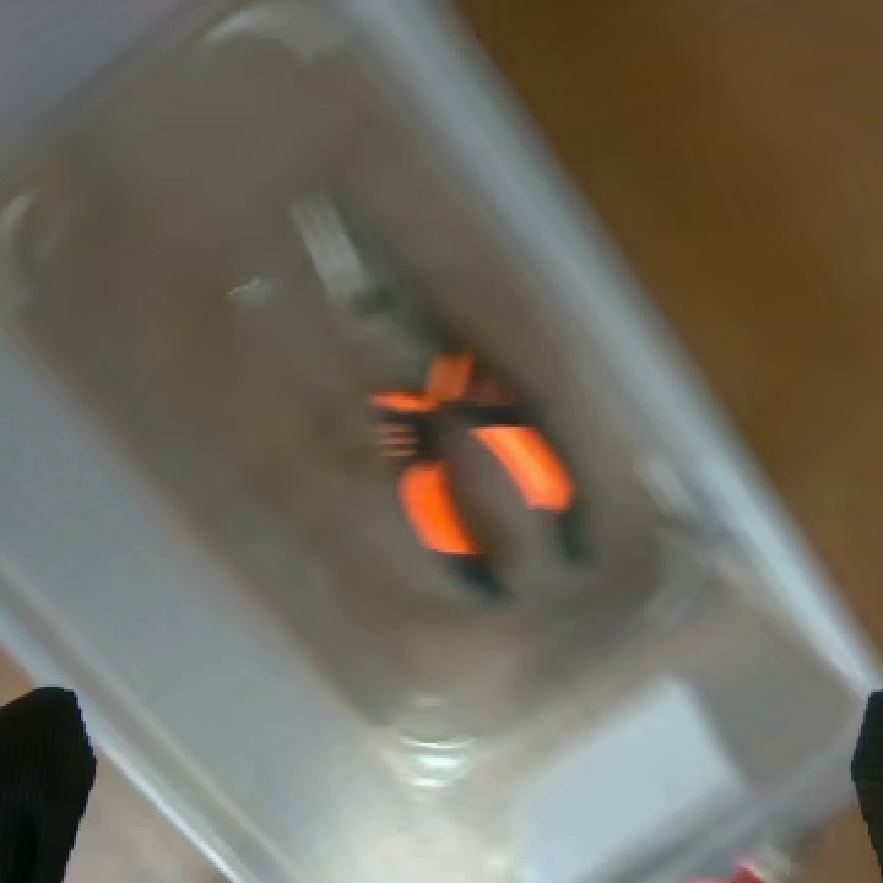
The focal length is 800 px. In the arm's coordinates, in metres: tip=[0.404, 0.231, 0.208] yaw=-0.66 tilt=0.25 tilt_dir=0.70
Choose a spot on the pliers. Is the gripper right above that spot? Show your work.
Pliers: pixel (445, 388)
Going straight down, the gripper lands at: (442, 423)
Error right in the picture ≈ 0.001 m
Error up in the picture ≈ 0.013 m
Picture right, in the arm's axes = (cos(yaw), sin(yaw)) = (cos(-0.66), sin(-0.66)) = (0.790, -0.613)
Picture up, in the arm's axes = (-sin(yaw), cos(yaw)) = (0.613, 0.790)
Move = error right × picture right + error up × picture up = 0.001 × (0.790, -0.613) + 0.013 × (0.613, 0.790) = (0.009, 0.010) m
New position = tip + move = (0.404, 0.231) + (0.009, 0.010) = (0.413, 0.241) m
Length of the move = √(0.009² + 0.010²) = 0.013 m
Lined up (within 0.02 m)? 0.013 < 0.02, so yes
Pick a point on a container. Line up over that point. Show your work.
Container: pixel (15, 293)
Going straight down, the gripper lands at: (442, 423)
Error right in the picture ≈ -0.160 m
Error up in the picture ≈ 0.050 m
Picture right, in the arm's axes = (cos(yaw), sin(yaw)) = (cos(-0.66), sin(-0.66)) = (0.790, -0.613)
Picture up, in the arm's axes = (-sin(yaw), cos(yaw)) = (0.613, 0.790)
Move = error right × picture right + error up × picture up = -0.160 × (0.790, -0.613) + 0.050 × (0.613, 0.790) = (-0.096, 0.138) m
New position = tip + move = (0.404, 0.231) + (-0.096, 0.138) = (0.308, 0.369) m
Length of the move = √((-0.096)² + 0.138²) = 0.168 m
Lined up before the move (within 0.02 m)? 0.168 ≥ 0.02, so no
